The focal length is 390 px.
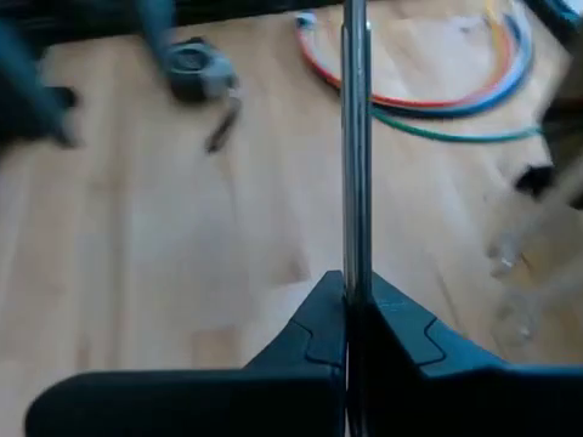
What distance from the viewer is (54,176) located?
350 mm

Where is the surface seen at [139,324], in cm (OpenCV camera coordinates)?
(-10.3, 7.2, 27.2)

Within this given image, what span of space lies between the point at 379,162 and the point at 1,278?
1.000 feet

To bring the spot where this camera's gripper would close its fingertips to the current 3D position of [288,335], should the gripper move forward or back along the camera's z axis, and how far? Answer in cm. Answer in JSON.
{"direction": "back", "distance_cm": 3.9}

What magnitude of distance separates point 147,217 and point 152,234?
1.7cm

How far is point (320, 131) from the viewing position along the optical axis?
35.6 cm

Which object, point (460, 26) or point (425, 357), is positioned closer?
point (425, 357)

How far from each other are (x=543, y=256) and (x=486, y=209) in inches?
2.09

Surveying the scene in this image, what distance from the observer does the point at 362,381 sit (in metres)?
0.085

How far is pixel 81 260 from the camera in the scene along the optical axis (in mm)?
303

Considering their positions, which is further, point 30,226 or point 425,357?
point 30,226

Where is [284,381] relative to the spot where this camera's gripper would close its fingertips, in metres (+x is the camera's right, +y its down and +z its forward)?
(-0.018, -0.004, -0.073)

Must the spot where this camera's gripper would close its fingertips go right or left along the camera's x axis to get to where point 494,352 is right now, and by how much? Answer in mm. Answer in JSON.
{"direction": "right", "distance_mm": 114}

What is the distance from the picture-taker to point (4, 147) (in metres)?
0.373

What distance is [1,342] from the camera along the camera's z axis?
0.273 m

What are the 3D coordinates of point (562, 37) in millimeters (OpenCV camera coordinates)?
(290, -194, 400)

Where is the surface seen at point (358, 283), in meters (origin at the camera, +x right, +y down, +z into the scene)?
(0.015, 0.014, 0.085)

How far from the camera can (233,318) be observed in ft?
0.885

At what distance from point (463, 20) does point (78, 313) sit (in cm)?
47.7

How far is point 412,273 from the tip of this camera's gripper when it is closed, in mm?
184

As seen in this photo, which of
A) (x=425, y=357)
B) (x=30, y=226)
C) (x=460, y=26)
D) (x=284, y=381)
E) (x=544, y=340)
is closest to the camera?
(x=284, y=381)

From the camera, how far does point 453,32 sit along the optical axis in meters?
0.425

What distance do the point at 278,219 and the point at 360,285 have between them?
227 millimetres

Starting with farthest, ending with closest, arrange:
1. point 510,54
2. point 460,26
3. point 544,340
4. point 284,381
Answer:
point 460,26, point 510,54, point 544,340, point 284,381

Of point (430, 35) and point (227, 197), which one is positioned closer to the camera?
point (227, 197)

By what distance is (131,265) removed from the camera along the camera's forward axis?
0.297 metres

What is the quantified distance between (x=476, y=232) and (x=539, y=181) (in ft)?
0.231
